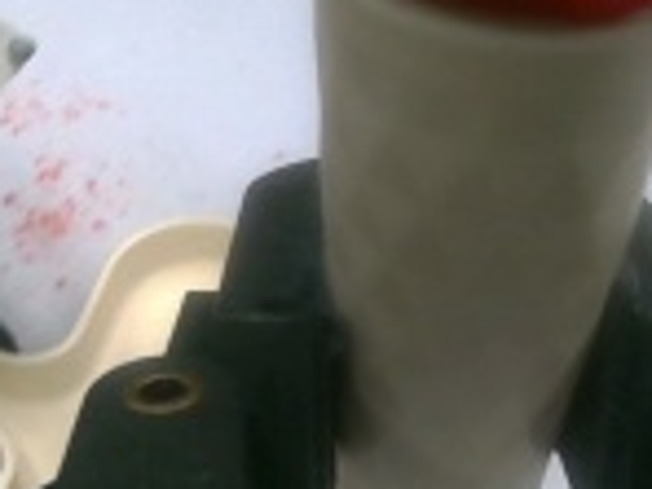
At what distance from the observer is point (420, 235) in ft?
0.222

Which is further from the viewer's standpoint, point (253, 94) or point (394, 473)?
point (253, 94)

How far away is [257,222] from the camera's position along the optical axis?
0.092m

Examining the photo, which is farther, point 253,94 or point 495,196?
point 253,94

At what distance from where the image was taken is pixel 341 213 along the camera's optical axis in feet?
0.240

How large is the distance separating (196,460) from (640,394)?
0.120 ft

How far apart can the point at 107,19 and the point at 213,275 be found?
0.625 ft

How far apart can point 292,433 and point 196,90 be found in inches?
14.34

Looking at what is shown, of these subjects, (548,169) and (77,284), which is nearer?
(548,169)

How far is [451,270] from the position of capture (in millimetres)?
69

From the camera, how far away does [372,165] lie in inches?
2.60

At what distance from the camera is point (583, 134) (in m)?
0.060

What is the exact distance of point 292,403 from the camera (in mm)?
78

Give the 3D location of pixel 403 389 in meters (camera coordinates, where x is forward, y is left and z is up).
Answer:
(0.080, -0.007, -0.012)

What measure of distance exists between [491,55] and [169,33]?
42.7 centimetres

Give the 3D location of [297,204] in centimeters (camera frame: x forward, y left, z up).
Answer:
(9.6, 0.3, 0.4)

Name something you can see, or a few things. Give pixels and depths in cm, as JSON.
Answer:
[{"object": "pan", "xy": [134, 292], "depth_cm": 31.8}]

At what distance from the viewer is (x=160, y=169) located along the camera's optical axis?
0.382m
